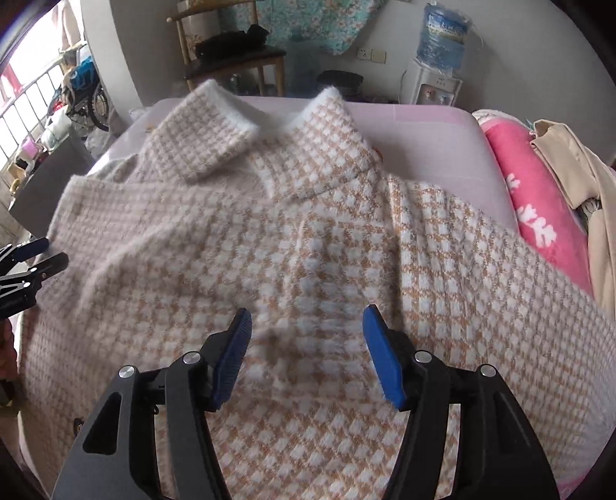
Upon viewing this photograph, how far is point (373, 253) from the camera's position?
152mm

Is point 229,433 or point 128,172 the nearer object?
point 229,433

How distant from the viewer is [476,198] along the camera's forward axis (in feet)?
0.544

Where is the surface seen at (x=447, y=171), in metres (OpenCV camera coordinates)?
(0.136, -0.080, 0.188)

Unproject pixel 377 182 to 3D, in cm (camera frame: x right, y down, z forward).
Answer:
(5.5, -5.5, 17.0)

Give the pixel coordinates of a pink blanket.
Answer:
(539, 207)

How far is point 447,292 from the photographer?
0.126 metres

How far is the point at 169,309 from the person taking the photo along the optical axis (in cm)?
13.1

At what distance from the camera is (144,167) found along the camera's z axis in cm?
19.8

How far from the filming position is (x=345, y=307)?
0.139 meters

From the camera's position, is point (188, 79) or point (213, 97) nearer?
point (213, 97)

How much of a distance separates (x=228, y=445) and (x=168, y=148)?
0.860ft

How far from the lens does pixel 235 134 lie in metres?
0.192

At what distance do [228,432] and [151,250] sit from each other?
0.139 meters

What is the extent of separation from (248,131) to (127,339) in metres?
0.196

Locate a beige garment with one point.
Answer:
(585, 185)

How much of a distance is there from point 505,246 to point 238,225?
200 mm

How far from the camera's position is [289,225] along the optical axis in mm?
164

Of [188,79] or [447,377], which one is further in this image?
[188,79]
